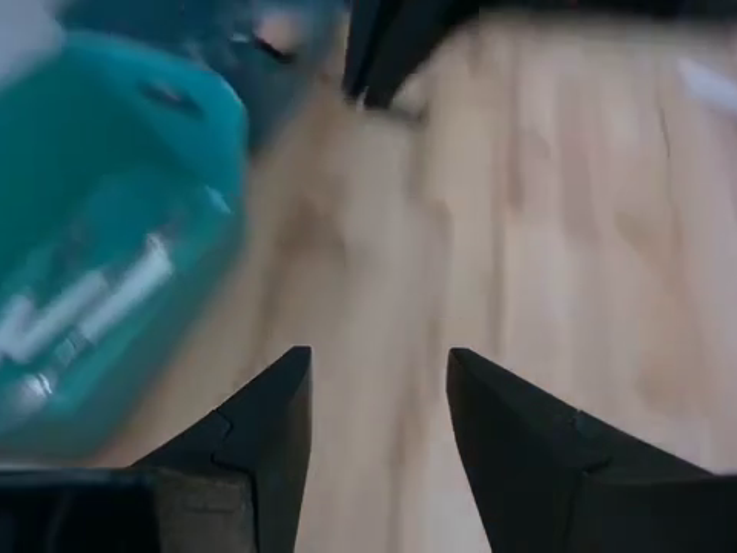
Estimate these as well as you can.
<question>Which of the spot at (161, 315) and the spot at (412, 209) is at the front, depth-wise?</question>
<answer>The spot at (161, 315)</answer>
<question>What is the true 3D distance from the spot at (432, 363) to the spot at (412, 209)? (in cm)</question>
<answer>13.4 cm</answer>
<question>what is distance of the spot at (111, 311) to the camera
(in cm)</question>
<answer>35.6 cm</answer>
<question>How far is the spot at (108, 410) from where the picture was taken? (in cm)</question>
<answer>29.4 cm</answer>
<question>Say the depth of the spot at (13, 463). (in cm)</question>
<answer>24.7 cm</answer>
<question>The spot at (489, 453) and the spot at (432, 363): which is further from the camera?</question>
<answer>The spot at (432, 363)</answer>
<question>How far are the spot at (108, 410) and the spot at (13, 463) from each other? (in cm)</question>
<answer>5.7 cm</answer>
